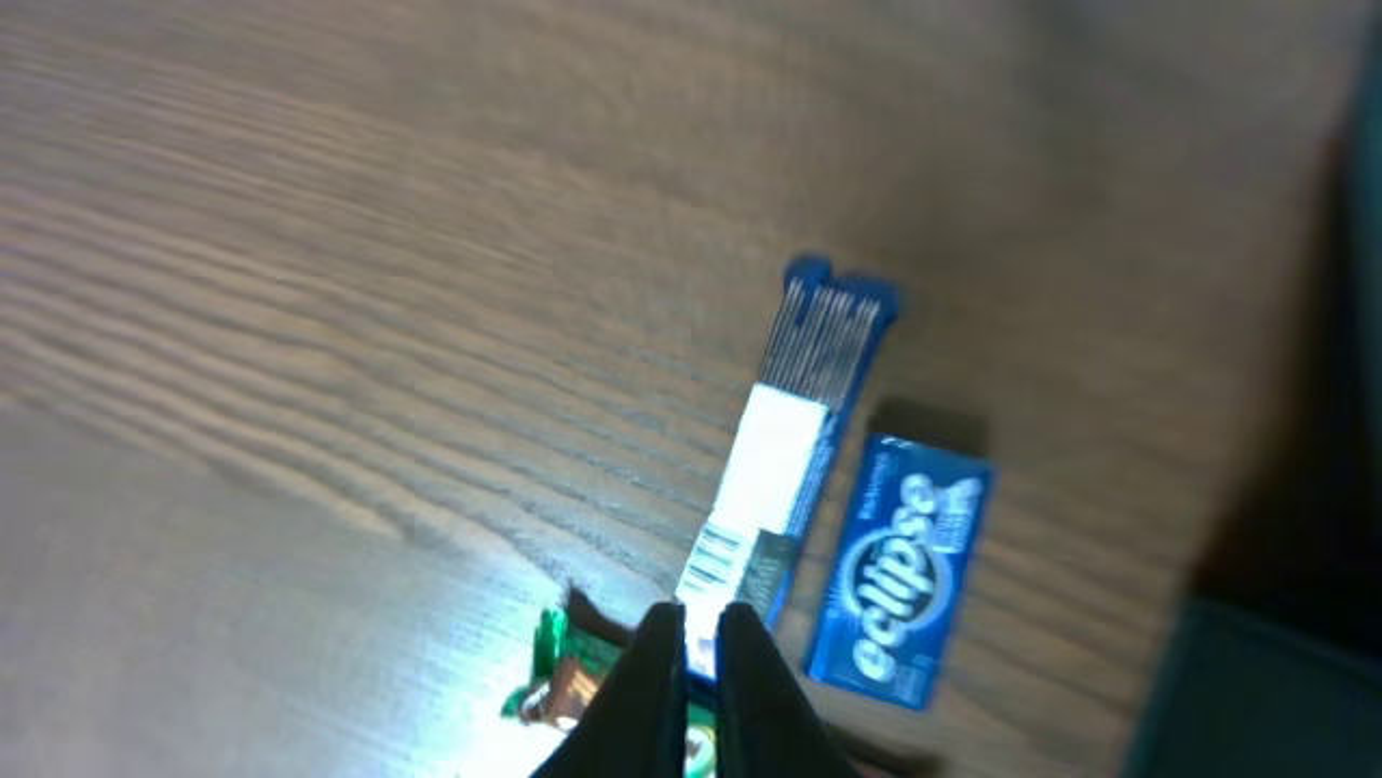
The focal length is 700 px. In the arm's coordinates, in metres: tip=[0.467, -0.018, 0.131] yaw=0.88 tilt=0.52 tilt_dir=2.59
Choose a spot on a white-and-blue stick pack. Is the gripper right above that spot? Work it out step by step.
White-and-blue stick pack: at (780, 467)
Where the gripper would land: (724, 522)
Gap right in the image ≈ 0.017 m
Gap up in the image ≈ 0.018 m
Image right, in the arm's axes = (cos(yaw), sin(yaw)) = (cos(0.88), sin(0.88)) = (0.637, 0.771)
Image up, in the arm's axes = (-sin(yaw), cos(yaw)) = (-0.771, 0.637)
Move = gap right × image right + gap up × image up = 0.017 × (0.637, 0.771) + 0.018 × (-0.771, 0.637) = (-0.003, 0.025) m
Target = tip + move = (0.467, -0.018) + (-0.003, 0.025) = (0.464, 0.007) m
Distance to move = √((-0.003)² + 0.025²) = 0.025 m
Lined up (within 0.02 m)? 0.025 ≥ 0.02, so no
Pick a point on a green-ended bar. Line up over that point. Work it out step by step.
Green-ended bar: at (566, 671)
Where the gripper would land: (724, 522)
Gap right in the image ≈ -0.050 m
Gap up in the image ≈ -0.048 m
Image right, in the arm's axes = (cos(yaw), sin(yaw)) = (cos(0.88), sin(0.88)) = (0.637, 0.771)
Image up, in the arm's axes = (-sin(yaw), cos(yaw)) = (-0.771, 0.637)
Move = gap right × image right + gap up × image up = -0.050 × (0.637, 0.771) + (-0.048) × (-0.771, 0.637) = (0.005, -0.069) m
Target = tip + move = (0.467, -0.018) + (0.005, -0.069) = (0.472, -0.087) m
Distance to move = √(0.005² + (-0.069)²) = 0.069 m
Lined up before the move (within 0.02 m)? 0.069 ≥ 0.02, so no
